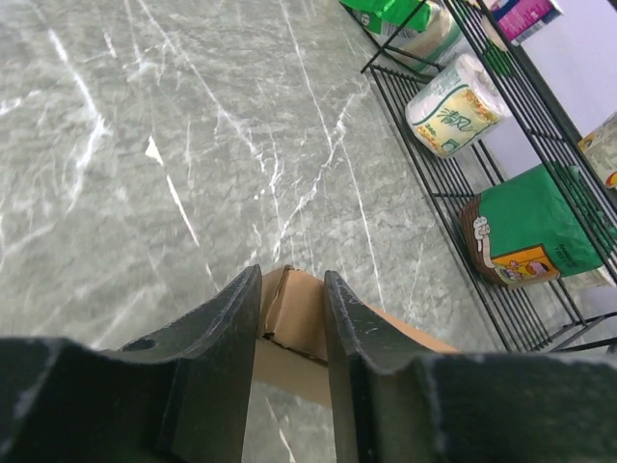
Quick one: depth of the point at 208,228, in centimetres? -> 29.1 centimetres
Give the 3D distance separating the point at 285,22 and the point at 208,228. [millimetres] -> 340 millimetres
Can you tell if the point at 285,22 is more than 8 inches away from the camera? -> yes
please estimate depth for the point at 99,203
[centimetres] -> 25.4 centimetres
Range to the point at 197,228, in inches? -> 11.3 inches
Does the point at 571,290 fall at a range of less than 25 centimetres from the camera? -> no
